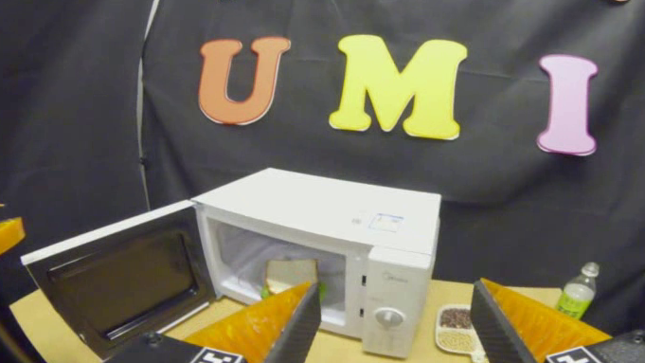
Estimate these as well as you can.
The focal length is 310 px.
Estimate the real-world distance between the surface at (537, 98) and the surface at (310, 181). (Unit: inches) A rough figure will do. 25
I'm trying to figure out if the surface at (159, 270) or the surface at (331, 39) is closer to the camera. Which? surface at (159, 270)
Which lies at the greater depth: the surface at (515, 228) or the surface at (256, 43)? surface at (256, 43)
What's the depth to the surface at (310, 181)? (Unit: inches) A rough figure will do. 28
